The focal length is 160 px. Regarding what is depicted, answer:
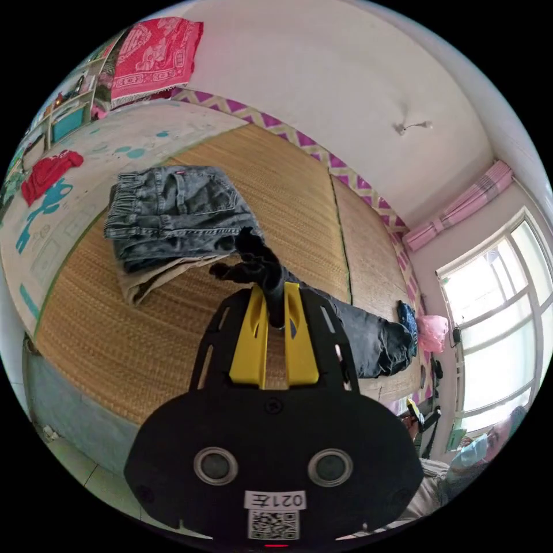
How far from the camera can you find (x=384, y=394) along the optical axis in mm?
589

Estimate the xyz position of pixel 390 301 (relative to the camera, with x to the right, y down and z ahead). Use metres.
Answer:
(0.759, 0.138, 0.943)

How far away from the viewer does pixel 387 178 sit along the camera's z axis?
1458 mm

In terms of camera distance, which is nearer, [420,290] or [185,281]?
[185,281]

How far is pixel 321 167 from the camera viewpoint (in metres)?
1.418

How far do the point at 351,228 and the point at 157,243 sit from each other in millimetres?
1141

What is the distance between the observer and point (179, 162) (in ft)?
1.809

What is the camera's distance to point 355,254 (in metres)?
0.916

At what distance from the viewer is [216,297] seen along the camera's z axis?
0.418 meters

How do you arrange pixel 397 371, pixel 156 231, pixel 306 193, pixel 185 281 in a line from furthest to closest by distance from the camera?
pixel 306 193 > pixel 397 371 > pixel 185 281 > pixel 156 231

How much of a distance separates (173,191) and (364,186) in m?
2.057

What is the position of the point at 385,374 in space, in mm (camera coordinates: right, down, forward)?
(526, 455, 614)

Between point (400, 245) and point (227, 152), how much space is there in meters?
2.254

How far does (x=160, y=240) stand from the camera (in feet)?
0.939

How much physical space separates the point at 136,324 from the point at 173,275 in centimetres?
15.6

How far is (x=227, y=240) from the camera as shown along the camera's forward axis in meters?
0.411

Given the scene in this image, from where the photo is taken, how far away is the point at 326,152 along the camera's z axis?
4.578 ft

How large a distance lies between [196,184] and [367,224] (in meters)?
1.441

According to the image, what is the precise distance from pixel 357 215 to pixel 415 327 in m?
1.044

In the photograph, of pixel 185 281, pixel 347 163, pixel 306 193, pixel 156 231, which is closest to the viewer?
pixel 156 231

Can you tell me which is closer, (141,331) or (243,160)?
(141,331)

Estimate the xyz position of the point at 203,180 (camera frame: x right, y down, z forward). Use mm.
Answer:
(-216, -291, 389)

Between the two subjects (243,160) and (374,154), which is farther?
(374,154)
